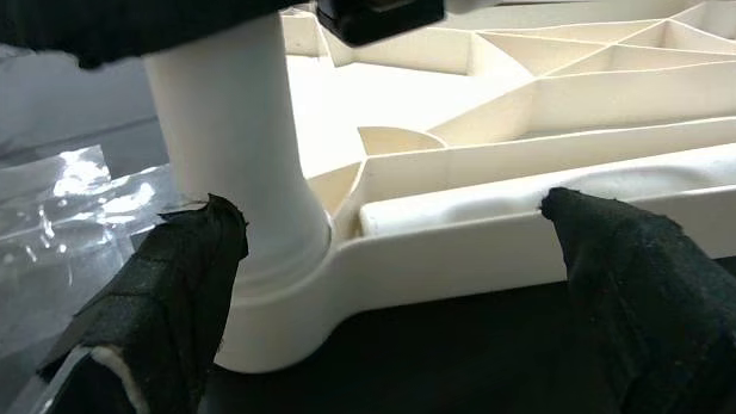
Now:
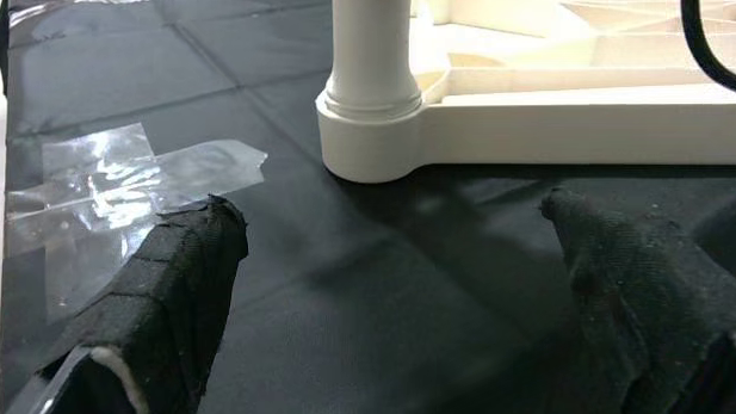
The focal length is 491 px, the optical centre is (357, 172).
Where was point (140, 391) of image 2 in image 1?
on the gripper
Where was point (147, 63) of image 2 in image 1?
[112, 81]
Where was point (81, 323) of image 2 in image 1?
on the gripper
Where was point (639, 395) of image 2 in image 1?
on the gripper
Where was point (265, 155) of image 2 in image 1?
hidden
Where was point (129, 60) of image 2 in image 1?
[94, 77]
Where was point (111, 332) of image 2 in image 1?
on the gripper
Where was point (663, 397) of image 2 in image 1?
on the gripper
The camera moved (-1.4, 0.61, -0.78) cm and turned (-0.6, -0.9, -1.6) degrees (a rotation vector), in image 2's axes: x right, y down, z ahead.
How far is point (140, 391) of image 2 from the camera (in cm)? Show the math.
Match in image 1: it moves with the camera, so can't triangulate
Depth ≈ 6.2 cm
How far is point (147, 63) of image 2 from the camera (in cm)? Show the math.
Match in image 1: (112, 81)
Lens distortion: small
With the camera's turn undone = (112, 81) rotated by (0.6, 0.9, 1.6) degrees = (124, 70)
Parallax in x = 124 - 147 = -23 px
Pixels from centre = 124 - 357 = -233 px
Depth = (focal length × move right - pixels from centre × move ahead) / parallax = (491 × (-1.4) - (-233) × (-0.78)) / (-23) = (-687.4 - 181.74) / (-23) = -869.14 / (-23) = 37.8 cm
